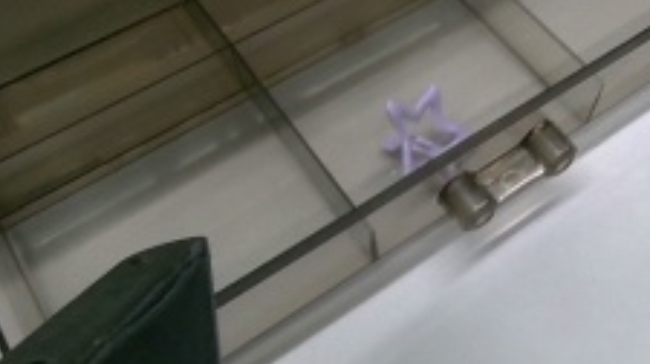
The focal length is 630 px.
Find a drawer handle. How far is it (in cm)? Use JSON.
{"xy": [538, 157], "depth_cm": 15.3}
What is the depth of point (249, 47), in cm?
16.8
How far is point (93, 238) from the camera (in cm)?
16.1
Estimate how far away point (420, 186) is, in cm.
13.7
